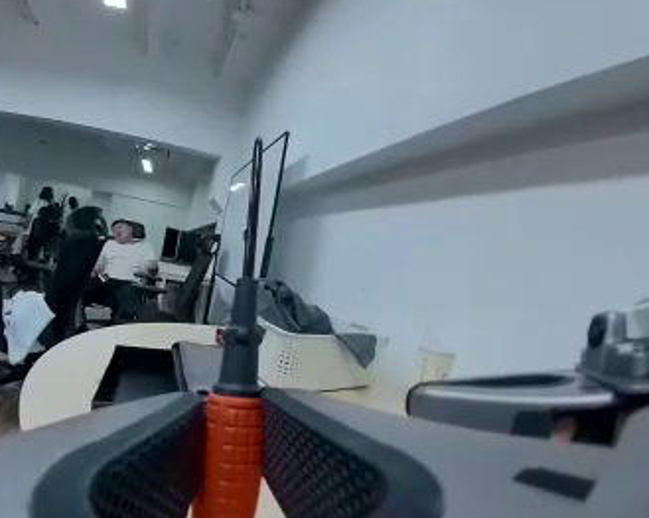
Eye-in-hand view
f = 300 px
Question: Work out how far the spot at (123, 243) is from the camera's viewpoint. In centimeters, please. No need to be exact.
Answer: 230cm

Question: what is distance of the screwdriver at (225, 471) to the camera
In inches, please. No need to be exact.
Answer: 4in

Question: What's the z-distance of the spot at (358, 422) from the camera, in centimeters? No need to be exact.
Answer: 9cm

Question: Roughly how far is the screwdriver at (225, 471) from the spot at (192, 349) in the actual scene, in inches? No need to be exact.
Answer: 20in

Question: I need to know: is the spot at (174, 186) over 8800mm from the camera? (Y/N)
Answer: N

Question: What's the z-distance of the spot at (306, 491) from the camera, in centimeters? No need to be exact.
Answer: 8cm

